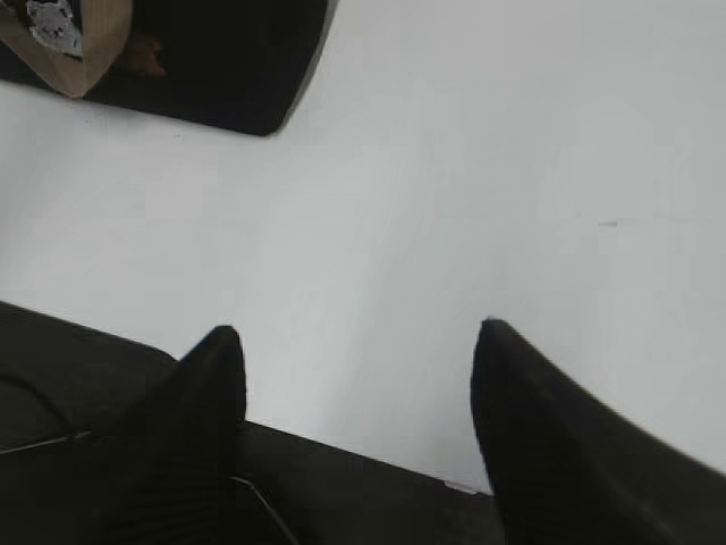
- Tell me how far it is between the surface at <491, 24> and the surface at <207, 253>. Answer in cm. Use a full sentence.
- The distance from the surface at <491, 24> to the surface at <207, 253> is 26.0 centimeters.
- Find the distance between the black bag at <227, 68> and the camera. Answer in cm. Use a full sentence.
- The estimated depth of the black bag at <227, 68> from the camera is 34.3 centimeters.
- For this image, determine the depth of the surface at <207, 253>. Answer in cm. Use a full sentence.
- The depth of the surface at <207, 253> is 35.5 centimeters.
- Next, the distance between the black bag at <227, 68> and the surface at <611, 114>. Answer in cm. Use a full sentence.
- Going straight from the black bag at <227, 68> to the surface at <611, 114> covers 25.8 centimeters.
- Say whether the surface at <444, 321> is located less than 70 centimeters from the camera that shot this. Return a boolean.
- True
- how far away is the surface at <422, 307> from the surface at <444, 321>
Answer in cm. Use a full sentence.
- The estimated distance from the surface at <422, 307> to the surface at <444, 321> is 1.6 centimeters.
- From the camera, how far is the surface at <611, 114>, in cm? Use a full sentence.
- The surface at <611, 114> is at a depth of 38.5 centimeters.
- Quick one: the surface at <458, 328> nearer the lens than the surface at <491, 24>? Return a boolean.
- True
